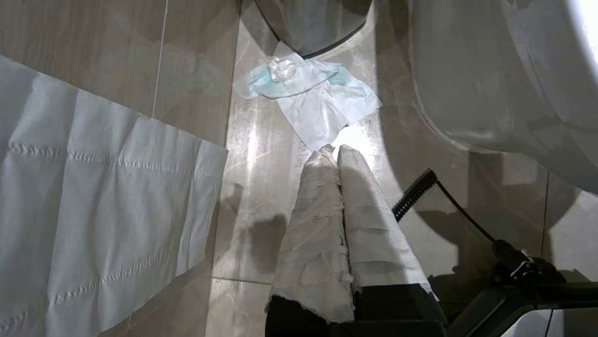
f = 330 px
Need depth of the spot at (91, 333) from the camera. Use a full sentence.
By my estimate, the spot at (91, 333) is 0.146 metres from the camera.

The spot at (517, 320) and the crumpled tissue at (308, 90): how much farther off is the second one? Use a full sentence.
Subtracting the depth of the spot at (517, 320) from that of the crumpled tissue at (308, 90) gives 0.274 metres.

How far from the camera would you say the spot at (481, 159) is? Use a full sentence.
The spot at (481, 159) has a depth from the camera of 0.638 metres.

